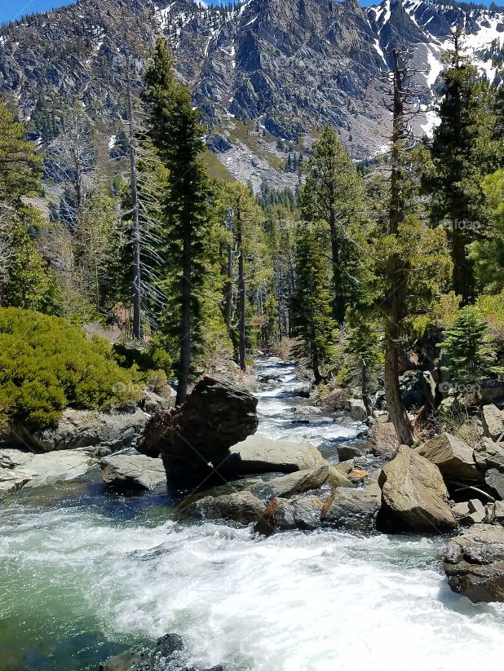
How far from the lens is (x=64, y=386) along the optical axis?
65.0 ft

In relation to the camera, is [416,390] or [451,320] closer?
[451,320]

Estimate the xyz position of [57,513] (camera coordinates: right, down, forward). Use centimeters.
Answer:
(-472, 434, 1305)

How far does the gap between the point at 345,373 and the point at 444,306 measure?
545 inches

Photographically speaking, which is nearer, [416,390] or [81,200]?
[416,390]

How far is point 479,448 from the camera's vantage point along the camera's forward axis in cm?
1150

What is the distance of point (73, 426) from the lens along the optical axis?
19.0 metres

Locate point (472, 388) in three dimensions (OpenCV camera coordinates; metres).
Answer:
(7.09, 1.70, 16.46)

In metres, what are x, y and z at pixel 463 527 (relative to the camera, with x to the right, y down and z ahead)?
(4.02, 3.65, 9.72)

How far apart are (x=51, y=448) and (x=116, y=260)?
1881 cm

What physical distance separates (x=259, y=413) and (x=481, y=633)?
69.5 feet

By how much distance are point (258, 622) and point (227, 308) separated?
36700 mm

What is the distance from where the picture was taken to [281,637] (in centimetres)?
705

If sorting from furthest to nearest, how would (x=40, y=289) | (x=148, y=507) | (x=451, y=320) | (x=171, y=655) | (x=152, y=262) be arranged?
(x=40, y=289) → (x=152, y=262) → (x=451, y=320) → (x=148, y=507) → (x=171, y=655)

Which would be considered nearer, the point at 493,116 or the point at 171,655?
the point at 171,655

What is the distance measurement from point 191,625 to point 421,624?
3.20 metres

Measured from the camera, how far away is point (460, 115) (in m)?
24.4

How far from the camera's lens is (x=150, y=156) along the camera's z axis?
27046 mm

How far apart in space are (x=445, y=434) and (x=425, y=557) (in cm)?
345

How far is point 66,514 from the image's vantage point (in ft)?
42.5

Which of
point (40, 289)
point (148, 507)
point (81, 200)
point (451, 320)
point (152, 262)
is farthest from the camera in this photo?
point (81, 200)

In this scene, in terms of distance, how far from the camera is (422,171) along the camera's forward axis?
16.2 m

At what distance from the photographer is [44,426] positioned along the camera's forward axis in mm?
18573
